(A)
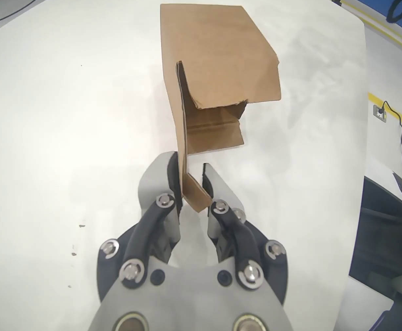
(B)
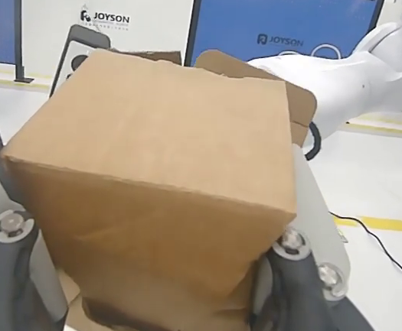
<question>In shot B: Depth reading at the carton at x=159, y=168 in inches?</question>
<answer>3.6 in</answer>
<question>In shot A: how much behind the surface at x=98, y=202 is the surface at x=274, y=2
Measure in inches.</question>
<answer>7.8 in</answer>
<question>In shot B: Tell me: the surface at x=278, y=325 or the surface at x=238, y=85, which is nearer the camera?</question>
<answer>The surface at x=278, y=325</answer>
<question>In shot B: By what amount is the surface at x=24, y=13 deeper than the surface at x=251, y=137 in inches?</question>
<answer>105.9 in</answer>
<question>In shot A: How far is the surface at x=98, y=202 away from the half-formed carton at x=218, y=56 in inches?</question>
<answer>6.3 in</answer>
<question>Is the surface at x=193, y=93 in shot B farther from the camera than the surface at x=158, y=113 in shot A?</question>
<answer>No</answer>
